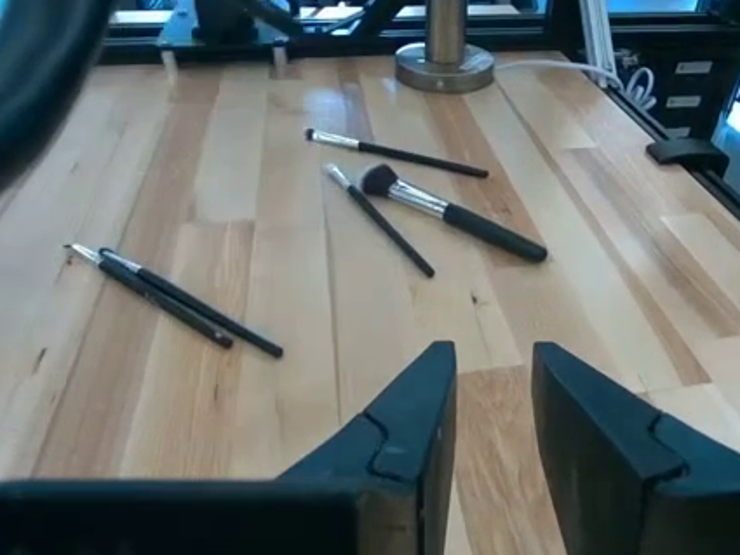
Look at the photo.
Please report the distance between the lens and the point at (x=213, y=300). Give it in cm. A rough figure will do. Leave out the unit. 32
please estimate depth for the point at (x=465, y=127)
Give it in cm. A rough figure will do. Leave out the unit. 46
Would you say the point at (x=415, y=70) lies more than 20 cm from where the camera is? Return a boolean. True
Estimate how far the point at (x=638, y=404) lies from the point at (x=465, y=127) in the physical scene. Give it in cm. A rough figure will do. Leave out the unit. 42
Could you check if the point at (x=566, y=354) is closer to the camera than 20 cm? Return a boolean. True
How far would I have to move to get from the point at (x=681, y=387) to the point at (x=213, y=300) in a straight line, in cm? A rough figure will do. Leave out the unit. 24
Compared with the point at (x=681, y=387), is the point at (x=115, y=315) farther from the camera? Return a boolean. True
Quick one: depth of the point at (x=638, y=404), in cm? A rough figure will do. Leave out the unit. 7
